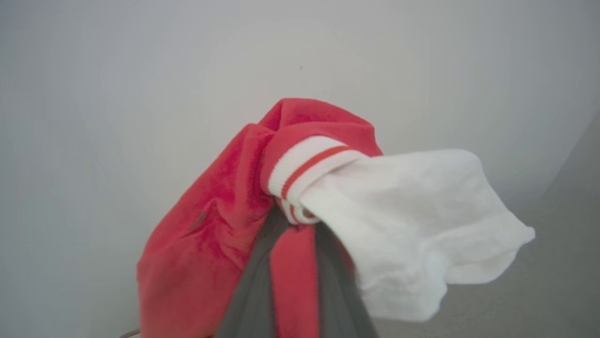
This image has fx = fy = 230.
Q1. How far into the scene is the spot at <42, 206>, counting from the camera?
A1. The spot at <42, 206> sits about 395 millimetres away.

